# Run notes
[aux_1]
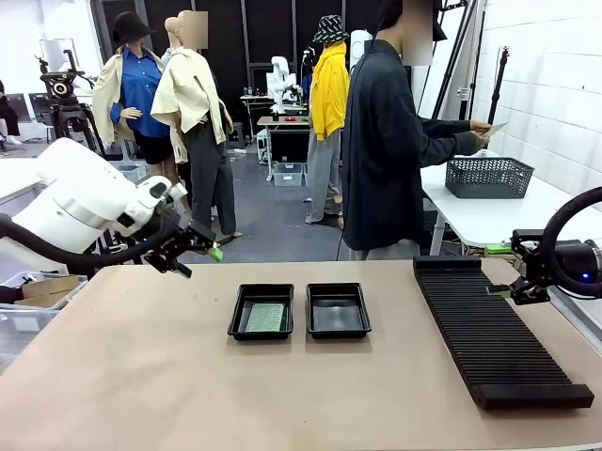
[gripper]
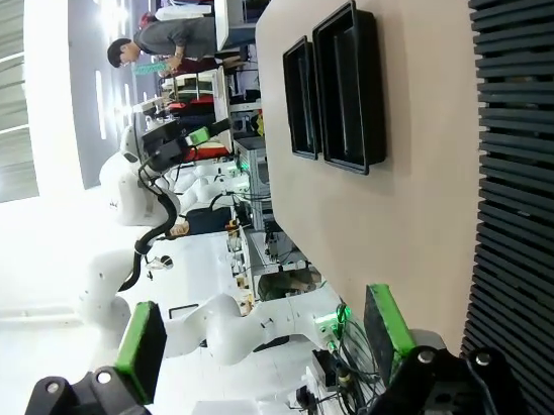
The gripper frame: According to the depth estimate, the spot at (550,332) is 0.16 m from the camera.
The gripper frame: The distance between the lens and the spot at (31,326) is 4.05 m.
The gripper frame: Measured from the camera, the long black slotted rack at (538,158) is 0.17 m away.
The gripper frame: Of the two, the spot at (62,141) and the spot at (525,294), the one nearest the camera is the spot at (525,294).
